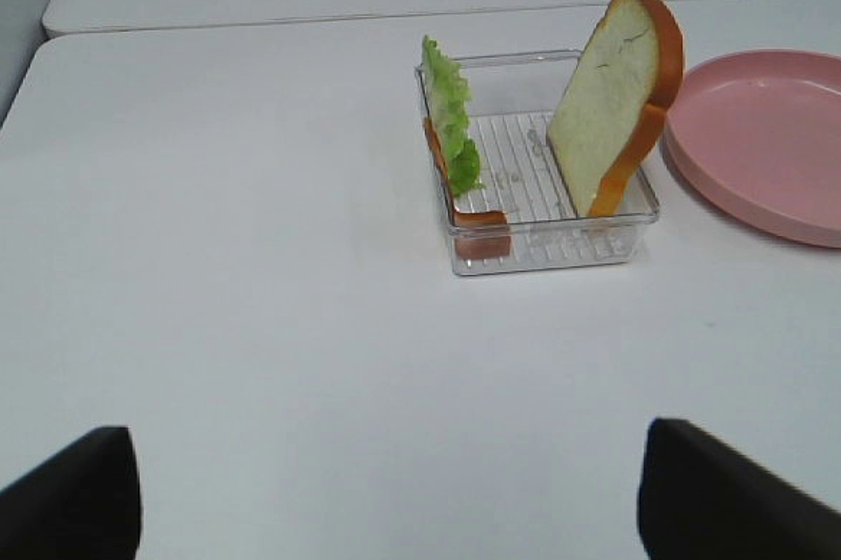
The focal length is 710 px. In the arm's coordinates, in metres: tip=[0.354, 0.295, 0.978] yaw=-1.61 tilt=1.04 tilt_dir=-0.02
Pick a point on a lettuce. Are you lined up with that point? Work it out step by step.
Lettuce: pixel (450, 114)
Going straight down, the gripper lands: below the image
Offset right in the image: about 0.042 m
Offset up in the image: about 0.336 m
Image right, in the arm's axes = (cos(yaw), sin(yaw)) = (cos(-1.61), sin(-1.61)) = (-0.039, -0.999)
Image up, in the arm's axes = (-sin(yaw), cos(yaw)) = (0.999, -0.039)
Move = offset right * image right + offset up * image up = 0.042 * (-0.039, -0.999) + 0.336 * (0.999, -0.039) = (0.334, -0.055) m
Goal = tip + move = (0.354, 0.295) + (0.334, -0.055) = (0.688, 0.240) m
Distance to move = sqrt(0.334^2 + (-0.055)^2) = 0.338 m
Lined up (within 0.02 m)? 0.338 >= 0.02, so no
